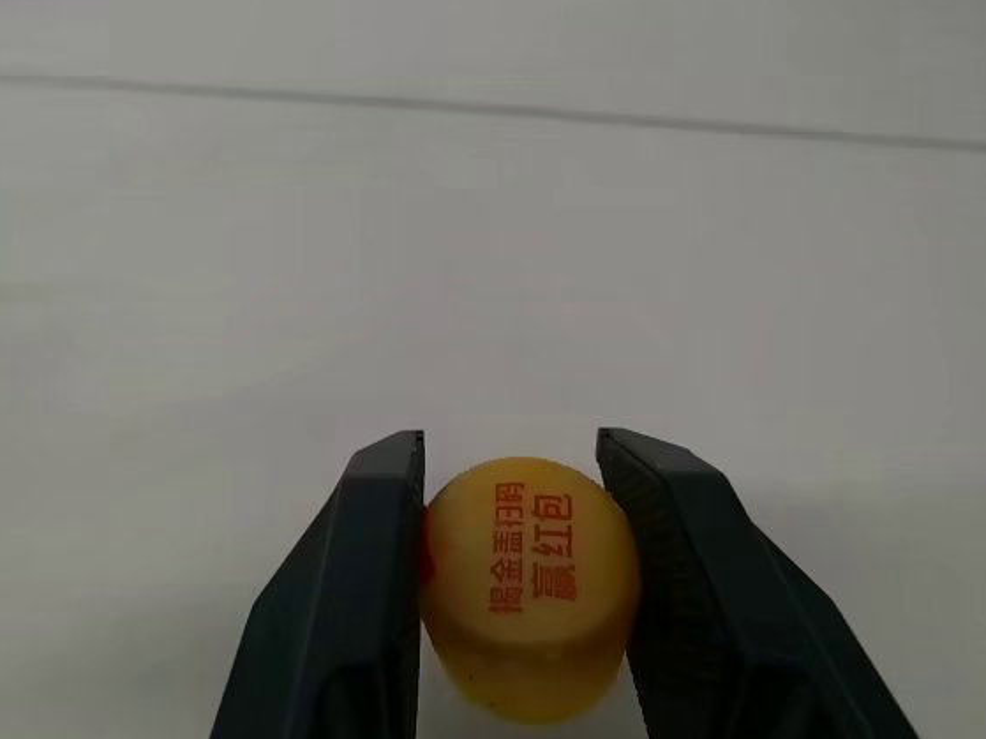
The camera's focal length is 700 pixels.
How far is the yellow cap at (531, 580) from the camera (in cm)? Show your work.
True size ≈ 3.0 cm
Edge pixels: (523, 720), (538, 459)
Size in pixels = √((538 − 523)² + (720 − 459)²) = 261 px
Distance = focal length × true size / size in pixels = 700 × 3.0 / 261 = 8.0 cm
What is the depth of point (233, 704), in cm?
5.7
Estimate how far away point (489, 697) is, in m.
0.077
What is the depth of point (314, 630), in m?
0.060
